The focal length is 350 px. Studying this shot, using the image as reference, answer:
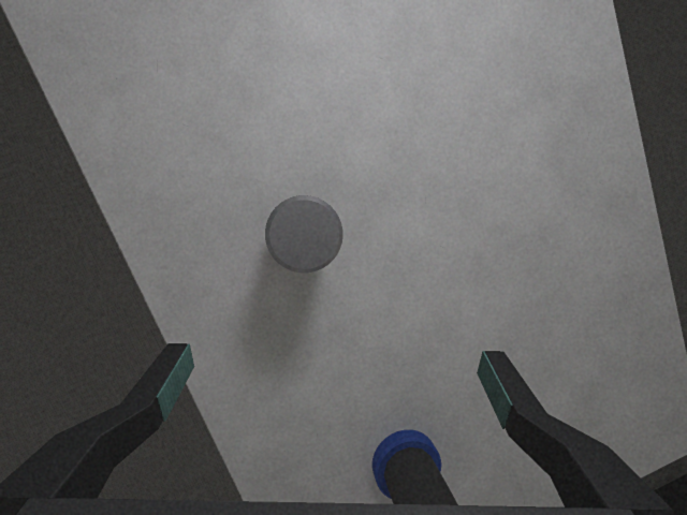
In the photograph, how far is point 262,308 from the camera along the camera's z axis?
0.417 metres

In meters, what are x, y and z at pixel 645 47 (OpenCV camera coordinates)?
(1.191, -0.827, 1.378)

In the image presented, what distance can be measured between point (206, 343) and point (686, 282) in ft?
6.631

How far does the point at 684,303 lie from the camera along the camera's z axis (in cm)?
155.5

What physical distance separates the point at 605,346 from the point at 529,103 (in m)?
0.353

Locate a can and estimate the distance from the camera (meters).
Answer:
[304,234], 0.292 meters

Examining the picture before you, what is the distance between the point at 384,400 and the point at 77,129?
0.470 metres

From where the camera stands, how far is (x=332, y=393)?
44.3 centimetres

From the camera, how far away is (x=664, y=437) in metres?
0.533

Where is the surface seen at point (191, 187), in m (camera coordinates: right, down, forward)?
(-0.169, -0.078, 0.389)

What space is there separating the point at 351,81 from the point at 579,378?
1.657 feet

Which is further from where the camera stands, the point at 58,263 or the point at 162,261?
the point at 58,263

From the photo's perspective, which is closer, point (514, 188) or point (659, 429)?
point (514, 188)

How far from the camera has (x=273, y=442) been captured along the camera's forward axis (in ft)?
1.442

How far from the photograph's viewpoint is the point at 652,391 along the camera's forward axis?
51.9 cm

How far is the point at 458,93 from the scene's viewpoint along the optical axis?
421 millimetres

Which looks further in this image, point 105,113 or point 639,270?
point 639,270

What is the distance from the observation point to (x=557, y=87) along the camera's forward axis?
0.439 metres
